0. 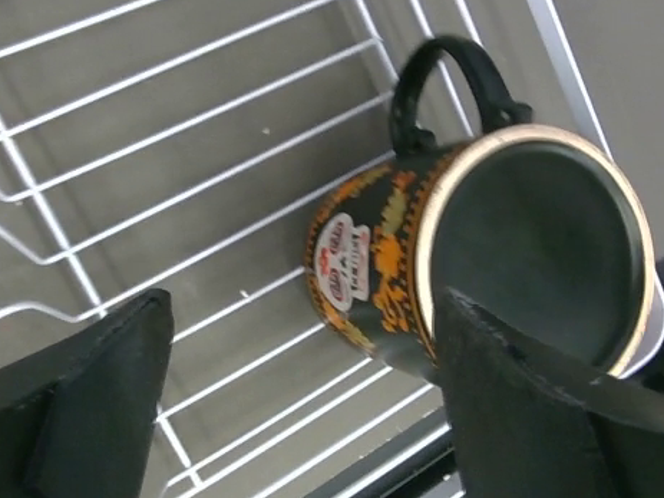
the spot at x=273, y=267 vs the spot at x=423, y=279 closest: the spot at x=423, y=279
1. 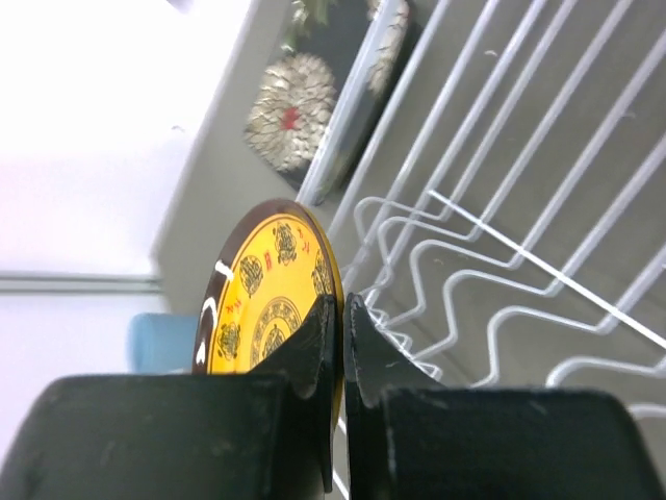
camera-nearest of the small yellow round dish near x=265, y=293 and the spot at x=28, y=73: the small yellow round dish near x=265, y=293
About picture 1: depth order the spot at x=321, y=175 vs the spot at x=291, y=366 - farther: the spot at x=321, y=175
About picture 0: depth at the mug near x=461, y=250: 19.4 centimetres
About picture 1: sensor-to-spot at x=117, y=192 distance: 67.0 centimetres
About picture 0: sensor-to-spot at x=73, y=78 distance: 26.4 centimetres
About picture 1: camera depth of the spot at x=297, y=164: 43.2 centimetres
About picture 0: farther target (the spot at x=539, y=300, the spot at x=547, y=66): the spot at x=547, y=66
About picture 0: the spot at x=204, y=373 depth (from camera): 29.7 centimetres
